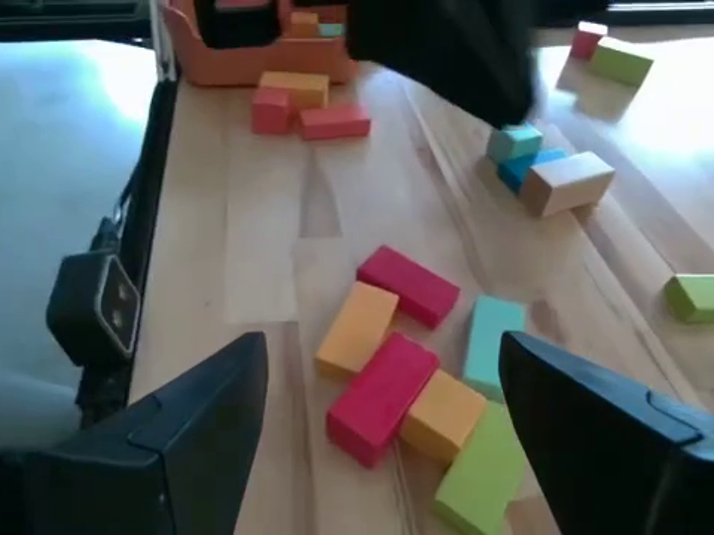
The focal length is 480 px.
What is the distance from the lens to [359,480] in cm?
23.5

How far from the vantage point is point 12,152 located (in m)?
1.700

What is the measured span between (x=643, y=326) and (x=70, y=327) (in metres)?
0.328

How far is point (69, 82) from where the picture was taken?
6.748 feet

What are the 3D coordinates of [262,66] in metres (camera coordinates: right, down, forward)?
(-0.090, -0.192, 0.460)

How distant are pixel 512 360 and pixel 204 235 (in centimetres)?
28.1

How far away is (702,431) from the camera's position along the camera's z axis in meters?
0.063

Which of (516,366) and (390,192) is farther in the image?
(390,192)

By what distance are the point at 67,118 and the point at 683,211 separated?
82.80 inches

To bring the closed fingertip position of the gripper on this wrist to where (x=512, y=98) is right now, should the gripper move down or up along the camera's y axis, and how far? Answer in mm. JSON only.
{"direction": "up", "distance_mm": 69}

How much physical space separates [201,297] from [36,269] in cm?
131.5

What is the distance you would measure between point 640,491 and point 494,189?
350 mm

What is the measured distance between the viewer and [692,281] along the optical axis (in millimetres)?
317

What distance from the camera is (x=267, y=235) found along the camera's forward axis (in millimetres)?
343

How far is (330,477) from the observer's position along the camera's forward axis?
0.235 m

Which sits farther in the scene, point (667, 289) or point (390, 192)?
point (390, 192)

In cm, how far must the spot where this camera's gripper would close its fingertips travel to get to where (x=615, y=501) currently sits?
5.1

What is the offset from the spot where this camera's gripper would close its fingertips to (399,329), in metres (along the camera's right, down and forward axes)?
(0.018, 0.019, 0.186)

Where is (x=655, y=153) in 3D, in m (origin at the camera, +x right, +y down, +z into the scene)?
(0.269, -0.103, 0.442)

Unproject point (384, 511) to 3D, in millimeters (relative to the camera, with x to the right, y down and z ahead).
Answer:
(13, 114, 226)

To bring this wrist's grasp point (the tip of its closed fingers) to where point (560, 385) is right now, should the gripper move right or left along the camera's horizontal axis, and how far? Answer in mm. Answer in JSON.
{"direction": "right", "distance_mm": 26}

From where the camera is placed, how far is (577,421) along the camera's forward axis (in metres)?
0.077

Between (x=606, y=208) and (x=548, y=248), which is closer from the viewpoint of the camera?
(x=548, y=248)

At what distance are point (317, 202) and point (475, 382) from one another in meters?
0.182

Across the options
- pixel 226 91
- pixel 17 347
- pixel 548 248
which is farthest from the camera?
pixel 17 347

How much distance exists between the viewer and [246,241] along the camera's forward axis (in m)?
0.339

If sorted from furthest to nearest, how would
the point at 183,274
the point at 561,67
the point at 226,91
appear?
the point at 561,67 > the point at 226,91 > the point at 183,274
